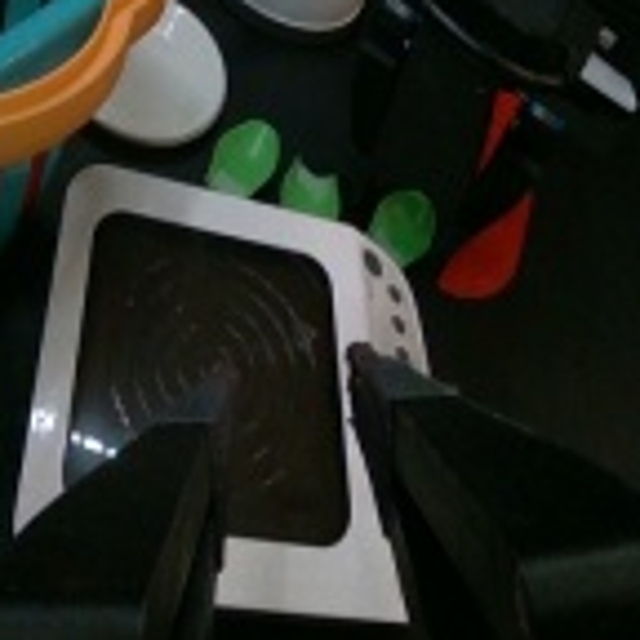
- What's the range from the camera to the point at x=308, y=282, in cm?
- 30.7 cm
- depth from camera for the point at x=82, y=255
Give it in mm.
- 272 mm
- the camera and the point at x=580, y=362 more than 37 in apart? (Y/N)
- N
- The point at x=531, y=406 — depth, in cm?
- 36.0 cm
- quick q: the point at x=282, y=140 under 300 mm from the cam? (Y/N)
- N
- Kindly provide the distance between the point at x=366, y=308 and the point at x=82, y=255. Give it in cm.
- 12.3 cm
